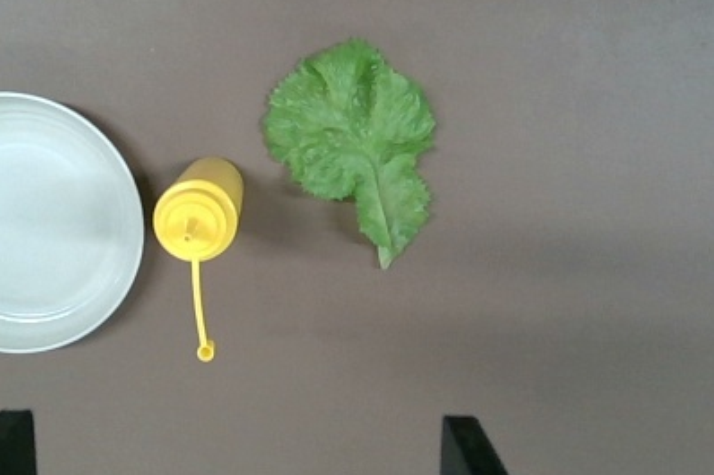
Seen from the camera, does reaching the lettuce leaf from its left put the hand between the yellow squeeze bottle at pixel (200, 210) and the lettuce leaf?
Yes.
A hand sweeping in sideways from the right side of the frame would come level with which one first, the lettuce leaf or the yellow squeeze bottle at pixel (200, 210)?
The lettuce leaf.
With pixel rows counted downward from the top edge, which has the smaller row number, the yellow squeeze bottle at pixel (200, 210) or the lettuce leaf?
The lettuce leaf.
